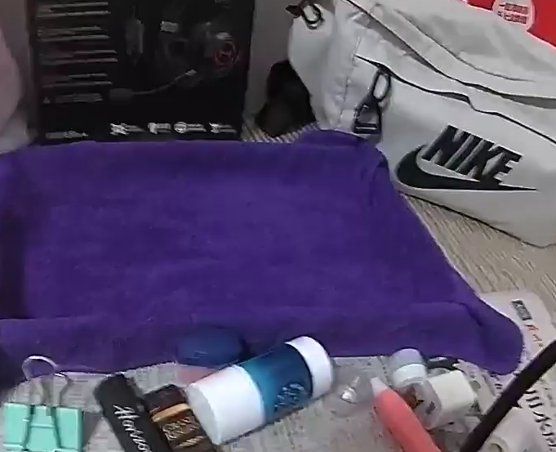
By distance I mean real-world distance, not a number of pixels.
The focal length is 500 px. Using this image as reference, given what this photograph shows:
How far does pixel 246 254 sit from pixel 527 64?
1.196 ft

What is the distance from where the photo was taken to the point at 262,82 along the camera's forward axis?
59.8cm

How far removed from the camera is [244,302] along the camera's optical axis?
1.090ft

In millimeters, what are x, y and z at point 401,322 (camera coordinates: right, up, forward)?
(80, -57, 308)

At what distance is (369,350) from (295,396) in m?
0.078

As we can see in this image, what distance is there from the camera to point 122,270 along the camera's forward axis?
33.5cm

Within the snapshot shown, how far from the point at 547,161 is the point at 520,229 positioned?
0.264ft

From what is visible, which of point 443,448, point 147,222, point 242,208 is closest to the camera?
point 443,448

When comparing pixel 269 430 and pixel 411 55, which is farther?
pixel 411 55

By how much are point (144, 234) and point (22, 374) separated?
15.0 cm

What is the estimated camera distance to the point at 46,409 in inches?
8.71

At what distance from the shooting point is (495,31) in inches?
18.07

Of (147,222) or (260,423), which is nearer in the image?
(260,423)

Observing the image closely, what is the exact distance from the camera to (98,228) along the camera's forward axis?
1.207 ft

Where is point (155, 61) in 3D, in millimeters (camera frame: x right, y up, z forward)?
(-107, 158, 448)

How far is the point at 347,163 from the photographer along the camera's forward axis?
46.8cm

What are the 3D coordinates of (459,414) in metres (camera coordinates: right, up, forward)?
(0.118, -0.108, 0.281)

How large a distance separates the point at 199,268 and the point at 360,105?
0.719ft

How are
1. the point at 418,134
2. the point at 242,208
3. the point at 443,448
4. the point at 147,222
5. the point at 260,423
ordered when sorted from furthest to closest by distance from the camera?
the point at 418,134, the point at 242,208, the point at 147,222, the point at 443,448, the point at 260,423

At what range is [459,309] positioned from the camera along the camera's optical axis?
1.049 feet

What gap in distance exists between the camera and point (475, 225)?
0.492m

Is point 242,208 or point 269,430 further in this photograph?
point 242,208

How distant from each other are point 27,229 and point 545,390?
412 mm
